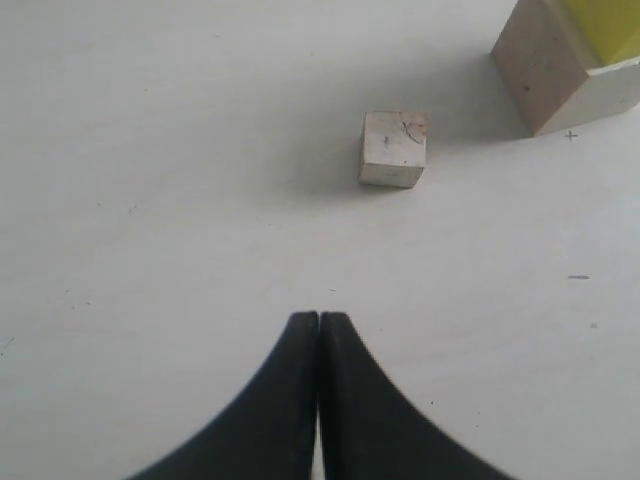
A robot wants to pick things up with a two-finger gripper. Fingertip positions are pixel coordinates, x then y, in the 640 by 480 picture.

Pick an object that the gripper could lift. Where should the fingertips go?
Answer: [[344, 155], [432, 161]]

